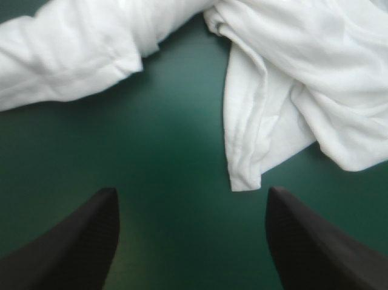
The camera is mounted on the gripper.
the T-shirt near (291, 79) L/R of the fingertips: right
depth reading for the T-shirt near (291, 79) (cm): 22.9
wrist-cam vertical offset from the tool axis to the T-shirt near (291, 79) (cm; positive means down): -2.8
